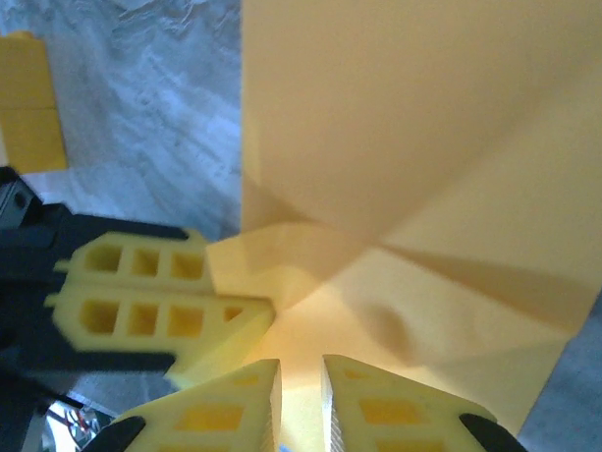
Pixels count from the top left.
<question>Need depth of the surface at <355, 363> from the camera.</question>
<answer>8.5 centimeters.</answer>
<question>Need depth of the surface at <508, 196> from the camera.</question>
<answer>7.6 centimeters.</answer>
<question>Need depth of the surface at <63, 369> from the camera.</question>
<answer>9.6 centimeters.</answer>
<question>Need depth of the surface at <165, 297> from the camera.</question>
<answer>11.5 centimeters.</answer>
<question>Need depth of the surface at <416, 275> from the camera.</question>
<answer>9.4 centimeters.</answer>
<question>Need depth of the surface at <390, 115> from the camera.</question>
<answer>8.9 centimeters.</answer>
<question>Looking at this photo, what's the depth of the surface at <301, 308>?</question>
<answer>12.6 centimeters.</answer>
